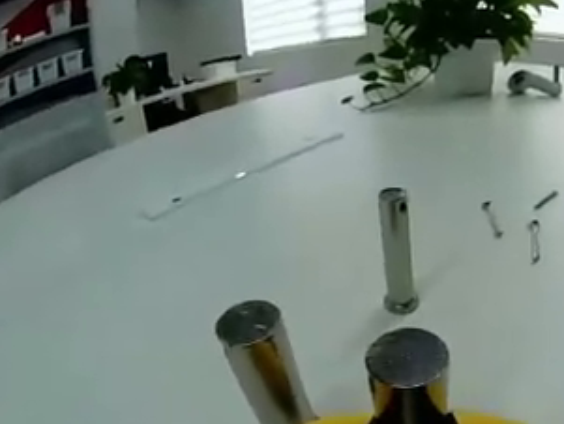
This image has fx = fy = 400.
the point at (165, 32) camera distance (mm): 4948
sensor-to-point at (268, 353) distance (mm): 103
true distance the point at (296, 92) to the point at (514, 92) (mm): 605
the point at (296, 92) distance from lens (mm): 1125
closest to lens, the point at (298, 147) or the point at (514, 92): point at (298, 147)
